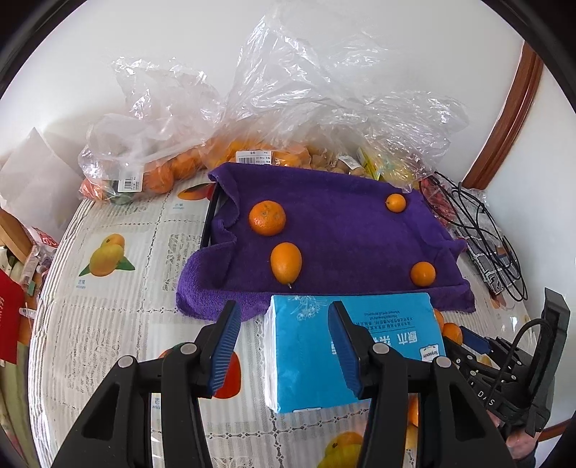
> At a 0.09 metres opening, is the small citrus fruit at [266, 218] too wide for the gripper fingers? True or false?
false
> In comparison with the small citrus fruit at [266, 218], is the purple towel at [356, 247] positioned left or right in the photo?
right
